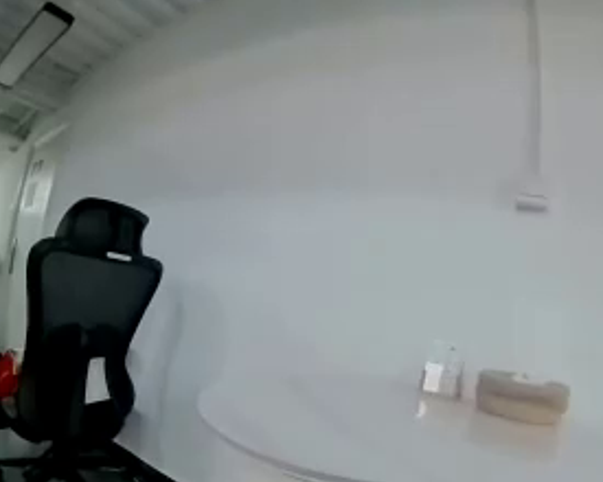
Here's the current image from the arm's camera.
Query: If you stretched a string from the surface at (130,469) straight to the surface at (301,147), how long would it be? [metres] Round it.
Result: They're about 1.58 m apart.
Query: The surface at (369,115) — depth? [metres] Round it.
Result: Estimated at 1.13 m.
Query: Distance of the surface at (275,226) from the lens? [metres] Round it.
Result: About 1.19 m from the camera.
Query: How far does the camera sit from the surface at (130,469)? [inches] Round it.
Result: Roughly 49 in.
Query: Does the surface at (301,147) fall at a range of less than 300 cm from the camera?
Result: Yes.
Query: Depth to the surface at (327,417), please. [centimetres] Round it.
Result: Around 47 cm.
